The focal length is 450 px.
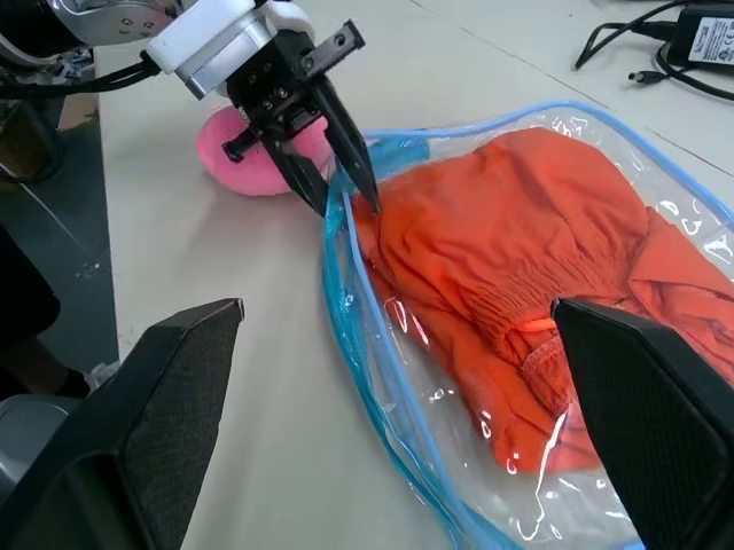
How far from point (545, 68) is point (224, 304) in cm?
44.0

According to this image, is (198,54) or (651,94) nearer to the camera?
(198,54)

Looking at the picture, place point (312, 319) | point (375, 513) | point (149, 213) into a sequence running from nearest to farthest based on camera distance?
point (375, 513) → point (312, 319) → point (149, 213)

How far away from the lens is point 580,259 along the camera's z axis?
227 millimetres

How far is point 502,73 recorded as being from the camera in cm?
42.8

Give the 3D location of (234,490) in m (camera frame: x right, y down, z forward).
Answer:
(-0.057, 0.096, 0.200)

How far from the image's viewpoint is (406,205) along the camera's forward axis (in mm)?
257

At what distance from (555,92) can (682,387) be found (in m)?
0.399

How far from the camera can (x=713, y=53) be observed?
382 millimetres

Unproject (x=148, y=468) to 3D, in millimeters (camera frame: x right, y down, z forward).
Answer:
(-28, 26, 59)

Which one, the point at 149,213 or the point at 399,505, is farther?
the point at 149,213

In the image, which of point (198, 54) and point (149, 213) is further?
point (149, 213)

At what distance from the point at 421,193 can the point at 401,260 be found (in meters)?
0.052

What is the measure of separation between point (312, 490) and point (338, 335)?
0.073 m

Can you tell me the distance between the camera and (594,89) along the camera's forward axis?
1.290ft

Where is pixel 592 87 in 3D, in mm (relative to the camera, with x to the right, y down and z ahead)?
(203, -165, 396)

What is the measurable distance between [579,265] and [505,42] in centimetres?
34.9

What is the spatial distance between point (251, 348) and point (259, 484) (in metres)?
0.072

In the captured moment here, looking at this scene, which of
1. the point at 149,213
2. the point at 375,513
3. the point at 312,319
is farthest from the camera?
the point at 149,213

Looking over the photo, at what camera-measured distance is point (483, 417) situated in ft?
0.610

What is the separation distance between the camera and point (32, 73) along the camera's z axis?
0.315 meters

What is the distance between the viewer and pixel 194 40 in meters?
0.197

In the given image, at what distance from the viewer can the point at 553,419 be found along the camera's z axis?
180 millimetres
